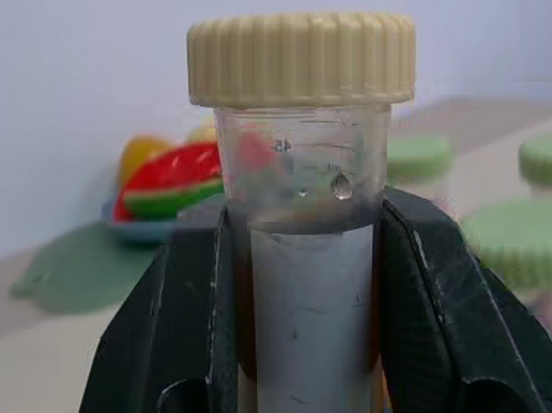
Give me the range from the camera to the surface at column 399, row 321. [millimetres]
78 millimeters
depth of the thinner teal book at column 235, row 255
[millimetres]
This photo doesn't show any thinner teal book.
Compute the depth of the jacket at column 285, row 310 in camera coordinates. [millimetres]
I'd need a view that shows the jacket, and this one doesn't.
